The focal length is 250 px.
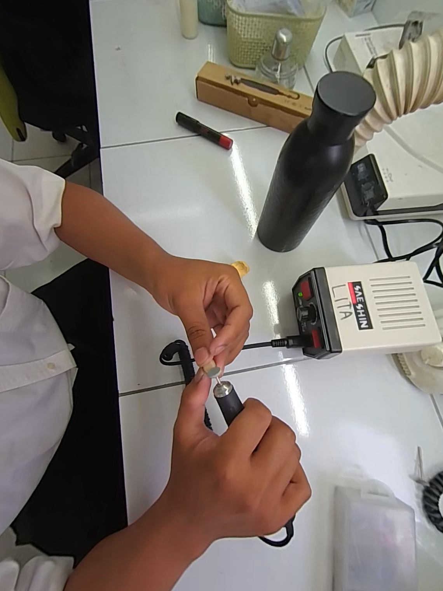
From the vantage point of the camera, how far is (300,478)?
208 millimetres

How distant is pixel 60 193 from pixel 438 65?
1.360ft

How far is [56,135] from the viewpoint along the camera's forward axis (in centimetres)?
125.0

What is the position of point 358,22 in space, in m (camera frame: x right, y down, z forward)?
(0.293, -0.584, 0.540)

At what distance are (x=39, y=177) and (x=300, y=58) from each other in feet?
1.655

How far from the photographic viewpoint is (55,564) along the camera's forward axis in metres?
0.264

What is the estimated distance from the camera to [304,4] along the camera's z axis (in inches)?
15.03

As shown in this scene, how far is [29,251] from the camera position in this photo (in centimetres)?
33.9

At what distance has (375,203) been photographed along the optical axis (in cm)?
34.9

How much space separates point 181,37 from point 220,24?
0.087 m

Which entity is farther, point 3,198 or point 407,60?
point 3,198

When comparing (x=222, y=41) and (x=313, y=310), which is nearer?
(x=313, y=310)

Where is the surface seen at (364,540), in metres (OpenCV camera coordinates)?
(0.149, 0.256, 0.263)

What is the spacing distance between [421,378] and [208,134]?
480 mm

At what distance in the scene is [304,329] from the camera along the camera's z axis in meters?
0.330

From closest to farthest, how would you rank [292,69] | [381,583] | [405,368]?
[381,583], [405,368], [292,69]

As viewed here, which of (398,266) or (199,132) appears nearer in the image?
(398,266)

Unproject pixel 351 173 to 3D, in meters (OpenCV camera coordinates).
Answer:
(0.190, -0.178, 0.368)

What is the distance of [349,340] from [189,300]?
172 mm

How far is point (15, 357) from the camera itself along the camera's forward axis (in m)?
0.328

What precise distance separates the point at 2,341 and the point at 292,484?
0.352 meters

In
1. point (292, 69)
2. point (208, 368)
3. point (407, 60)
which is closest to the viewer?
point (208, 368)

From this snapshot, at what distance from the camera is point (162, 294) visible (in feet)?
0.759
